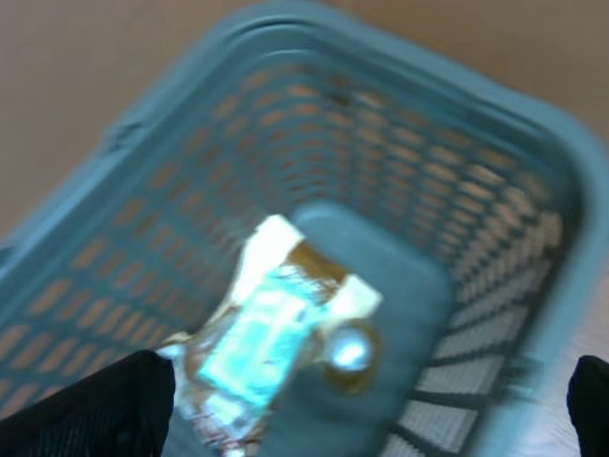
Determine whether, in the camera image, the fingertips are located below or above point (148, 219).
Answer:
In the camera image, the fingertips are below point (148, 219).
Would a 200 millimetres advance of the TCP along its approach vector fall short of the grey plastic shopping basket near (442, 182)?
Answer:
yes
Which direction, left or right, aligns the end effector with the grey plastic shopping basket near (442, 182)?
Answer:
Should be right.
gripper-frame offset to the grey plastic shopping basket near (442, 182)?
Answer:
Go 69 millimetres to the right, 50 millimetres down and 272 millimetres forward.
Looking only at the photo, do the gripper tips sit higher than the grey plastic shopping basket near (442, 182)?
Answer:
No.
